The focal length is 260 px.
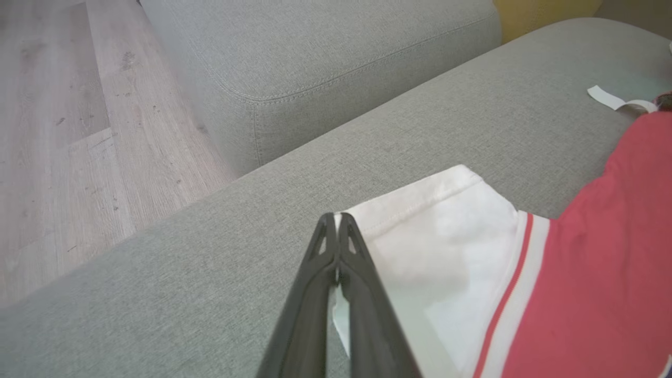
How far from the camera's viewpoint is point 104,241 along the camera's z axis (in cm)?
57.0

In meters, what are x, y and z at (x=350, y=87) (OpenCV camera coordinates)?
(0.020, -0.154, 0.352)

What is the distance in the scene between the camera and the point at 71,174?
673mm

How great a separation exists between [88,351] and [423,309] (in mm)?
199

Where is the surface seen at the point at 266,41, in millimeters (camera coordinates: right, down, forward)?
(-95, -220, 350)

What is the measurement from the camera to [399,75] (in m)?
0.38

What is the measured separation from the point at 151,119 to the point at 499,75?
90.4 centimetres

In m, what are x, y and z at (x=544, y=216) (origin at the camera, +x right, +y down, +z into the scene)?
(0.144, 0.012, 0.172)

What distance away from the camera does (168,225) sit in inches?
8.05

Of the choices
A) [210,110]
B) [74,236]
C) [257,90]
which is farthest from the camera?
[74,236]

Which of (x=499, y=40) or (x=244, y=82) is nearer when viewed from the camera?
(x=244, y=82)

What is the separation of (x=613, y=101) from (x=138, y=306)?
0.45 meters

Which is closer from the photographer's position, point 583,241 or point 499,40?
point 583,241

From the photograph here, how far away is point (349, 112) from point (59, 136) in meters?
0.96

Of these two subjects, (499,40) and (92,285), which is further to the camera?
(499,40)

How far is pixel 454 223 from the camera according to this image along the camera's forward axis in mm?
157

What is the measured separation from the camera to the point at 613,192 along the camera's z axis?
6.42 inches

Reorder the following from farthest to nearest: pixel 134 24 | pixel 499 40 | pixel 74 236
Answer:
1. pixel 134 24
2. pixel 74 236
3. pixel 499 40

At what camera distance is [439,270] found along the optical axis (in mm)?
147

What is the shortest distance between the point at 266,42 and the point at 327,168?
0.25 metres

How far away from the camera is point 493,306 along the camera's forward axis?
0.14 metres

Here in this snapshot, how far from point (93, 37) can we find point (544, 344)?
169.6 cm

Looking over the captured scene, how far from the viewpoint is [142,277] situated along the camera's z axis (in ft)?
0.56
